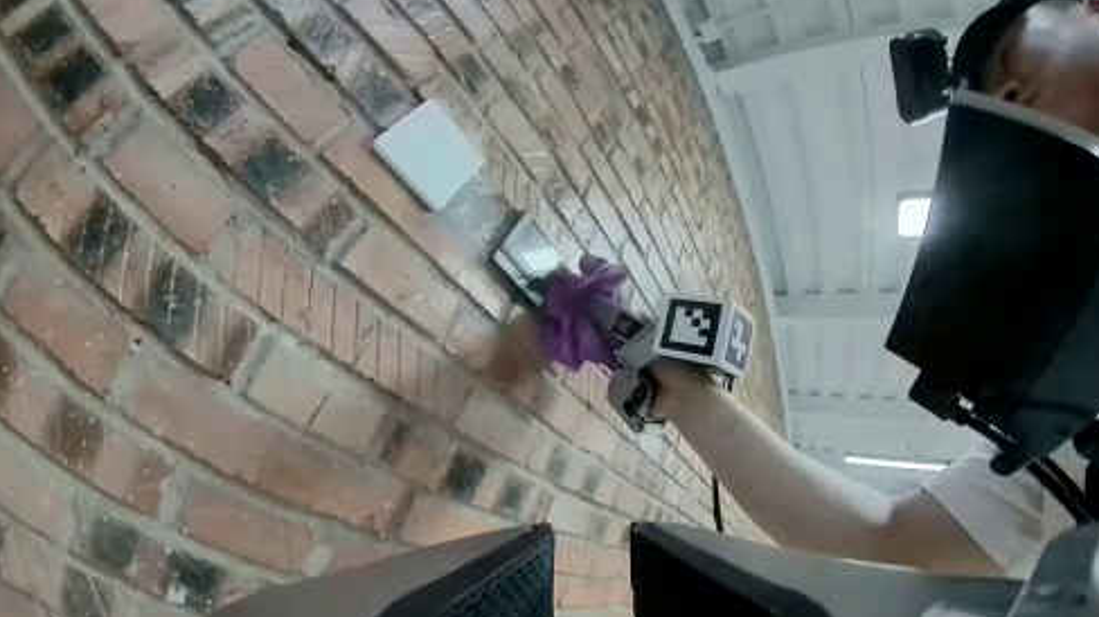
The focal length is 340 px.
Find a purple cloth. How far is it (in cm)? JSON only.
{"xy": [575, 341], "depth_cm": 41.6}
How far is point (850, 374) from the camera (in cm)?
226.5
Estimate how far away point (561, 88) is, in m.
0.447
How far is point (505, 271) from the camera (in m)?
0.372
